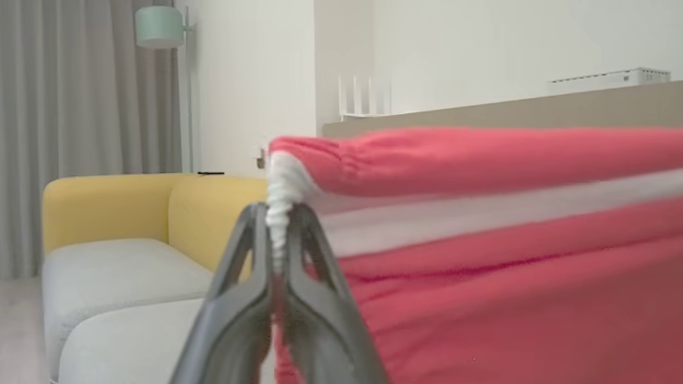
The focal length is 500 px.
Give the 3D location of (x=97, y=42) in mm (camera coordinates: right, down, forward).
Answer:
(-1620, -999, 3096)

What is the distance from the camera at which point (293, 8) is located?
1.973 metres

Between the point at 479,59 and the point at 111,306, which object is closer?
the point at 111,306

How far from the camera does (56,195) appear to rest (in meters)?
2.312

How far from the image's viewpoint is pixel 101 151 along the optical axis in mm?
3140

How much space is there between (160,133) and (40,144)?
780mm

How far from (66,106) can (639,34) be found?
3.057 m

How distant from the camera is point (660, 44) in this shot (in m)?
1.176

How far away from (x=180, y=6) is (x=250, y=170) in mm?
1616

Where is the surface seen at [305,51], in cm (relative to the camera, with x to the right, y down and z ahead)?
(-13.9, -54.2, 190.6)

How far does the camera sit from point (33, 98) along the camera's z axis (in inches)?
114.27

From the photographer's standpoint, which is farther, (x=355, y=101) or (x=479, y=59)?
(x=355, y=101)

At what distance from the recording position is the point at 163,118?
3372 millimetres

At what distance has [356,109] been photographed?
6.161 feet

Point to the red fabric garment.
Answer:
(589,340)

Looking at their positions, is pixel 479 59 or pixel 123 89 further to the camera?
pixel 123 89

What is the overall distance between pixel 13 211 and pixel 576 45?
121.87 inches

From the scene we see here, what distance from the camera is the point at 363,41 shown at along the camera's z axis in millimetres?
1967
